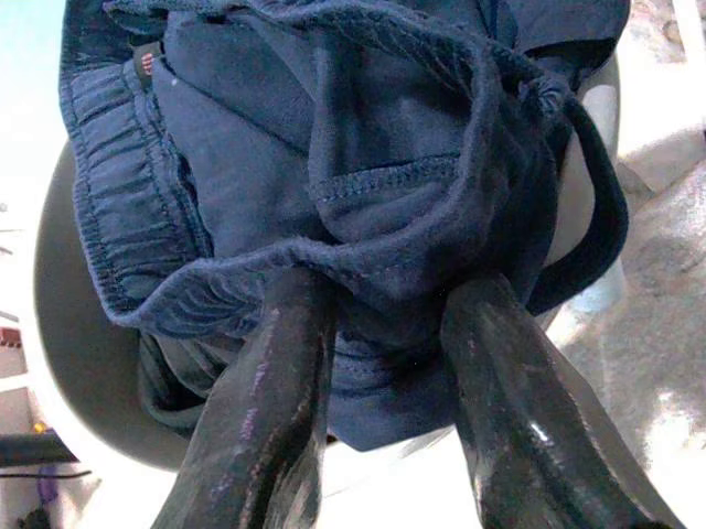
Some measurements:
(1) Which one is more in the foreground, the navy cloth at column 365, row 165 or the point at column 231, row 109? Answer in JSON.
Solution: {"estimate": "navy cloth at column 365, row 165"}
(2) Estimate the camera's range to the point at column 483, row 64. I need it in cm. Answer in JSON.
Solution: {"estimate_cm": 8.6}
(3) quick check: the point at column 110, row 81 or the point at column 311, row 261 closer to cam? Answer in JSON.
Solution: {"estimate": "point at column 311, row 261"}
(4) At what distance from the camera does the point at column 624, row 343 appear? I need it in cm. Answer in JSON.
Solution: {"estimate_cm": 58.9}
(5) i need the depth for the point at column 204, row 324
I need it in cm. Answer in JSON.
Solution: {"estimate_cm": 13.6}
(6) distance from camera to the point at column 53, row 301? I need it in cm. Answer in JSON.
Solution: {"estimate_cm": 26.8}
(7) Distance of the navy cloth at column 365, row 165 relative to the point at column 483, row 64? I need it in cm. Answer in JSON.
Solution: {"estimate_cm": 3.5}
